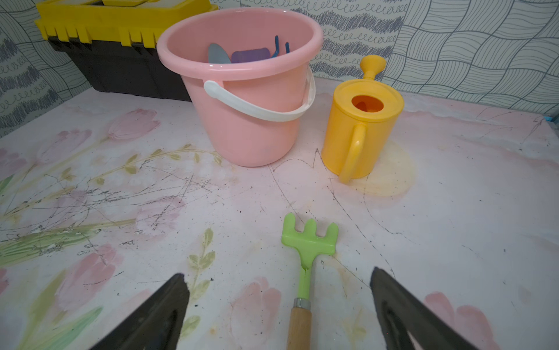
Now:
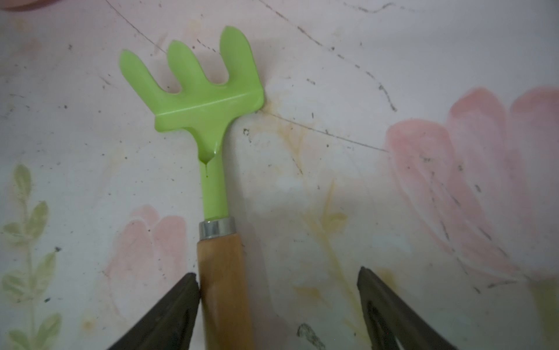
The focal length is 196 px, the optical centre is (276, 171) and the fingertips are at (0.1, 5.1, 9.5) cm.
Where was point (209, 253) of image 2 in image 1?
[297, 315]
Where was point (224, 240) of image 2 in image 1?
[306, 312]
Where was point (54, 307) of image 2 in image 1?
[198, 311]
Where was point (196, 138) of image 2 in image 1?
[300, 255]
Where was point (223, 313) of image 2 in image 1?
out of view
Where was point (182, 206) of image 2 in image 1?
[281, 286]
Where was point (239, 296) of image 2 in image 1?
[306, 347]
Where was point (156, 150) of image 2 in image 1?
[276, 251]
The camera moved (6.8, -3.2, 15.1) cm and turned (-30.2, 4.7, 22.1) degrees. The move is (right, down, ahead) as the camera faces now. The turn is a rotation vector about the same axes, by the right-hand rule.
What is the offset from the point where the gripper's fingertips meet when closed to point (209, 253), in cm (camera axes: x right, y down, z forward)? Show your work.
Match in image 1: (297, 315)
Lens distortion: small
Without the rotation = (297, 315) rotated by (30.2, -4.7, -22.1) degrees = (304, 182)
Shift in x = 304 - 209 = 95 px
Pixels from centre = 304 - 276 = 28 px
Depth = (focal length × move right - pixels from centre × move ahead) / shift = (196 × 6.8 - 28 × 15.1) / 95 = (1332.8 - 422.8) / 95 = 910 / 95 = 9.6 cm
Right of the camera ≈ -3.3 cm
Down from the camera ≈ 3.8 cm
Offset = (right, down, depth) - fingertips = (-3.3, 3.8, 9.6) - (0.1, 5.1, 9.5) = (-3.4, -1.3, 0.1) cm
Between the fingers? maybe
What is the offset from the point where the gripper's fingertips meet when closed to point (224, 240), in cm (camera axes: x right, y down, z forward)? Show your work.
Match in image 1: (306, 312)
Lens distortion: small
Without the rotation = (306, 312) rotated by (30.2, -4.7, -22.1) degrees = (310, 177)
Shift in x = 310 - 224 = 86 px
Pixels from centre = 310 - 276 = 34 px
Depth = (focal length × move right - pixels from centre × move ahead) / shift = (196 × 6.8 - 34 × 15.1) / 86 = (1332.8 - 513.4) / 86 = 819.4 / 86 = 9.5 cm
Right of the camera ≈ -2.5 cm
Down from the camera ≈ 3.1 cm
Offset = (right, down, depth) - fingertips = (-2.5, 3.1, 9.5) - (0.1, 5.1, 9.5) = (-2.6, -2.0, 0.0) cm
Between the fingers? maybe
